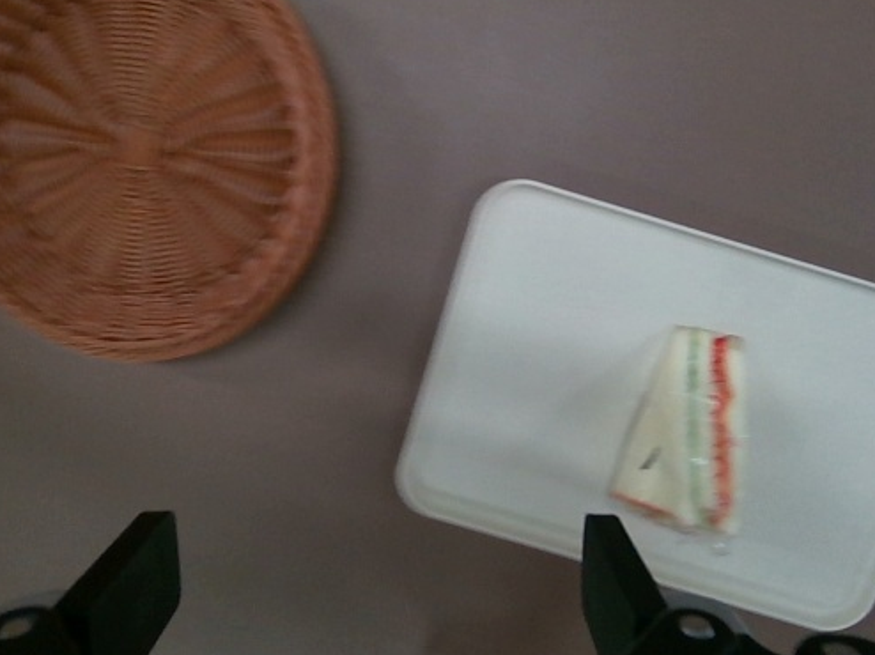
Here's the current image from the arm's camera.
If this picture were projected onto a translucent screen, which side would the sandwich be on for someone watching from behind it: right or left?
Left

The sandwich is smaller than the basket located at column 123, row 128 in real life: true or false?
True

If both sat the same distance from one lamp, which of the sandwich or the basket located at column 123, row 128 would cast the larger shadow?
The basket

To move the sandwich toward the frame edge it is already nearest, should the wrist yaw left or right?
Left

